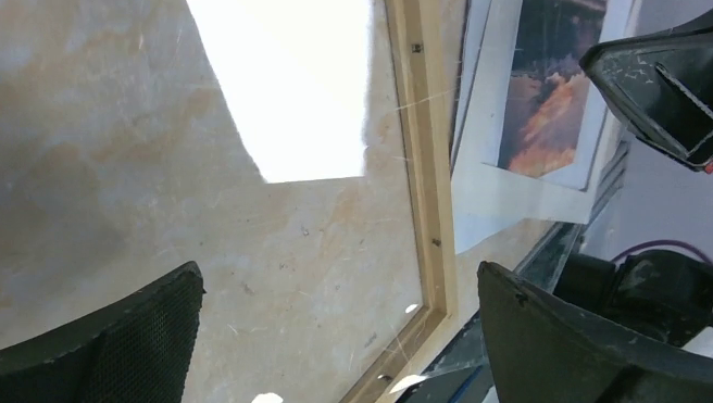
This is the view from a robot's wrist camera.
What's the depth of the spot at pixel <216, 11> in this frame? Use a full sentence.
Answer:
The distance from the camera to the spot at pixel <216, 11> is 16.2 cm.
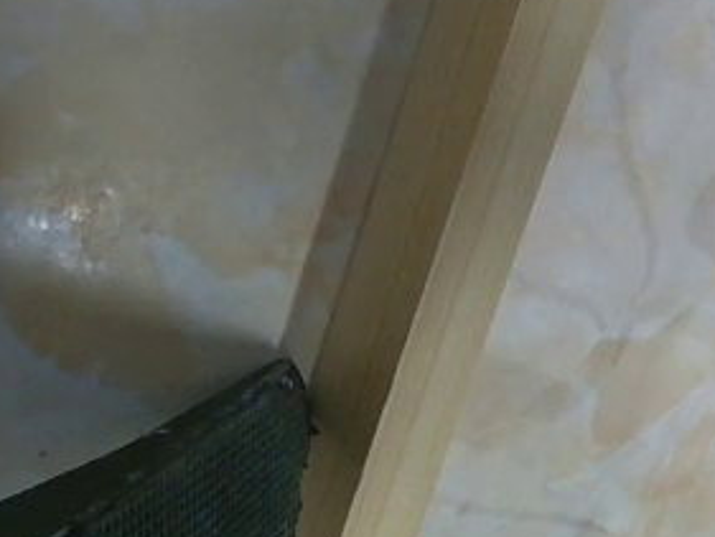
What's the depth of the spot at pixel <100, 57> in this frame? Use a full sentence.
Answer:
The distance from the camera to the spot at pixel <100, 57> is 12.4 cm.
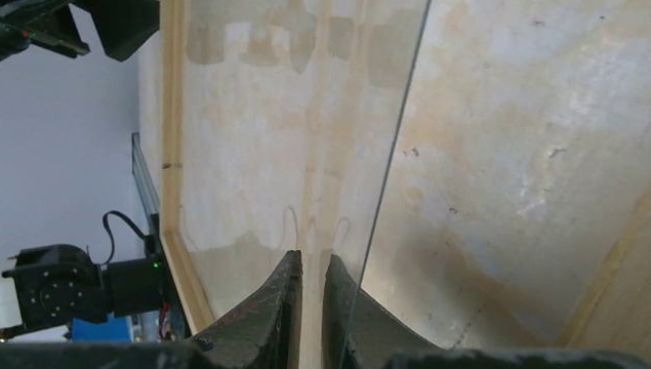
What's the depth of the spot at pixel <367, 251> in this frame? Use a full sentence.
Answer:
The distance from the camera to the spot at pixel <367, 251> is 15.9 cm.
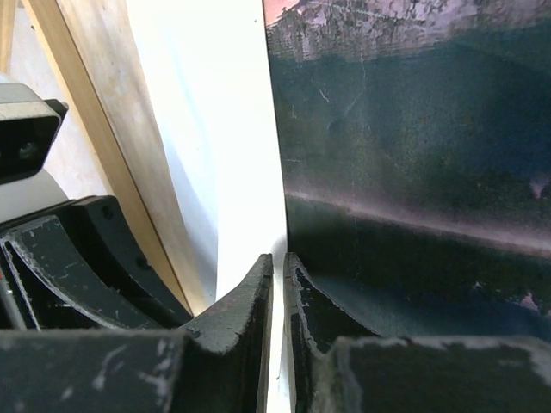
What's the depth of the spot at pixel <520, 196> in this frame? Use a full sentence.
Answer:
The distance from the camera to the spot at pixel <520, 196> is 7.6 cm.
